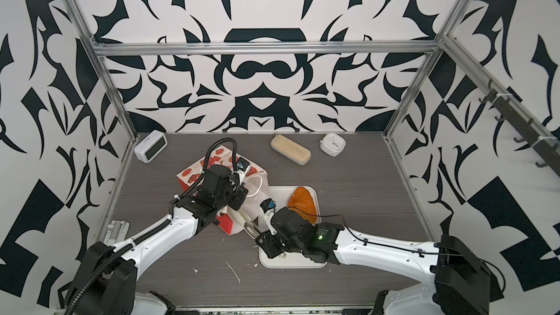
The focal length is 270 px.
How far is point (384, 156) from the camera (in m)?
1.191
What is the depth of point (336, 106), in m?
1.178
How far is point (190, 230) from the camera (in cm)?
58.6
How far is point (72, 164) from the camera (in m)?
0.873
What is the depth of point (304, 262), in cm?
85.7
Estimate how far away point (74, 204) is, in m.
0.870
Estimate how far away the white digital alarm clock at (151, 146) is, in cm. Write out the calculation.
Edge pixels: (138, 159), (164, 133)
Physical size ~ 14.5 cm
Apparent size = sqrt((164 - 138)**2 + (159 - 133)**2) = 37 px
Distance from the camera = focal length * physical size / apparent size = 270 * 14.5 / 37 = 105.8 cm
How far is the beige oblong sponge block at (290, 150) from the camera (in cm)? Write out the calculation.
Edge pixels: (271, 139), (309, 161)
Physical size ~ 18.9 cm
Apparent size = sqrt((309 - 271)**2 + (161 - 139)**2) = 44 px
Distance from the camera = focal length * physical size / apparent size = 270 * 18.9 / 44 = 116.0 cm
